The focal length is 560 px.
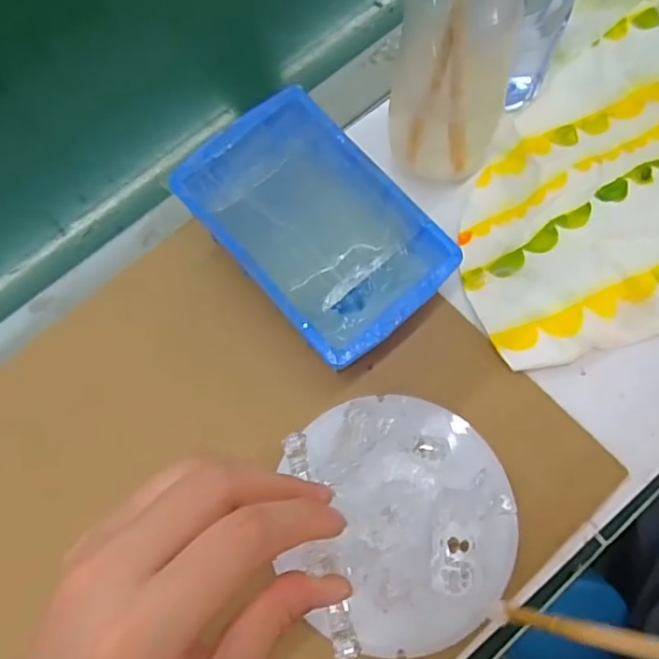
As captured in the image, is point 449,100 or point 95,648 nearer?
point 95,648

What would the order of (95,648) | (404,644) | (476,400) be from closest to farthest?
(95,648), (404,644), (476,400)

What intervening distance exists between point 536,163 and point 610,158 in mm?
49

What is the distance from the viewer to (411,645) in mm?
282

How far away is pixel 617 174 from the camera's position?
13.83 inches

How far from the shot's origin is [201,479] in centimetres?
17.2

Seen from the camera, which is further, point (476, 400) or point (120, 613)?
point (476, 400)

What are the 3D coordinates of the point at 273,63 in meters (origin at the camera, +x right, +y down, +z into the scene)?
(-0.121, -0.579, 1.216)

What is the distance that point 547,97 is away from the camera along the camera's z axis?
374 millimetres

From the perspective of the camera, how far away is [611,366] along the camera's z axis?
0.331 m

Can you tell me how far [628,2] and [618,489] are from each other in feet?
1.101

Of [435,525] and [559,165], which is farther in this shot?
[559,165]

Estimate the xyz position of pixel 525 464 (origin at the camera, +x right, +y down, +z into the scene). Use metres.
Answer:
(0.110, 0.076, 0.314)

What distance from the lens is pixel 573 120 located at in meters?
0.373

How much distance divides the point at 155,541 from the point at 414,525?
0.562 ft

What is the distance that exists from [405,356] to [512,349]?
63 millimetres

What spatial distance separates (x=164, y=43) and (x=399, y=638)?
1.102m

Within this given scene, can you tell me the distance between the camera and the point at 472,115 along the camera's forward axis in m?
0.335

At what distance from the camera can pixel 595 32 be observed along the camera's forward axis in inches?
15.42

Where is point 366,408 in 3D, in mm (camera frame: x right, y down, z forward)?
(21, 45, 320)

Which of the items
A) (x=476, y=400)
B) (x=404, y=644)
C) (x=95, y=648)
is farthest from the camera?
(x=476, y=400)

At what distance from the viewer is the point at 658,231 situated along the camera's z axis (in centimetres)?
33.7

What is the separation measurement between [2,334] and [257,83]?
40.37 inches
